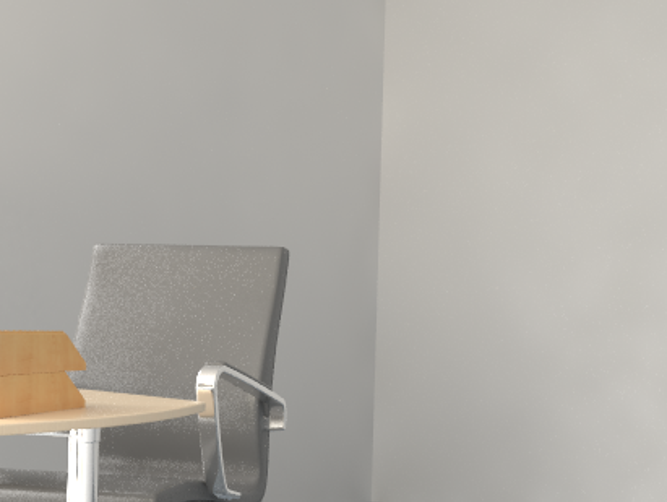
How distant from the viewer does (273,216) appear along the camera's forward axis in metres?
6.18

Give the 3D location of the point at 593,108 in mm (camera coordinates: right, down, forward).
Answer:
(1139, -629, 6301)

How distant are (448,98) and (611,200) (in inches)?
37.7

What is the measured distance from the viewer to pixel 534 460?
6.35 meters

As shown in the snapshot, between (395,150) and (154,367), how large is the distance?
364cm

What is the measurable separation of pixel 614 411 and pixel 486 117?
1.47 metres

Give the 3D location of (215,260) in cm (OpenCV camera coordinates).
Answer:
(-27, 3, 343)

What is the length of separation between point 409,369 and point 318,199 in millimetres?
928

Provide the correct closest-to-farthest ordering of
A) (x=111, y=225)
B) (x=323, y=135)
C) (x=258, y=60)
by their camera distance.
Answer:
(x=111, y=225) → (x=258, y=60) → (x=323, y=135)

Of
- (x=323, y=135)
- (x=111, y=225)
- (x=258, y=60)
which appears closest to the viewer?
(x=111, y=225)

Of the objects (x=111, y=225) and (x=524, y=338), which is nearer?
(x=111, y=225)

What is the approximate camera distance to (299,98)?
6.34 meters

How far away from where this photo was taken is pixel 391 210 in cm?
684

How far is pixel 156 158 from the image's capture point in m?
5.56

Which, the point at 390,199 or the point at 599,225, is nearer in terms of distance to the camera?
the point at 599,225

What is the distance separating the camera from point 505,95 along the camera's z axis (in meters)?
6.55

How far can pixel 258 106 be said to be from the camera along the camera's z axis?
6.10m

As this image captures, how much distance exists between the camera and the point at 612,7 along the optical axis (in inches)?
247

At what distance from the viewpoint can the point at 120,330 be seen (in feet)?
11.2

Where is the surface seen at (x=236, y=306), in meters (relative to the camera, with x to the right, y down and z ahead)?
(-0.22, 0.13, 3.36)

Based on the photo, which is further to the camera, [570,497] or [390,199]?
[390,199]

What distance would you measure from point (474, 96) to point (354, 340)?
125cm

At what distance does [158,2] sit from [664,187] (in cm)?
221
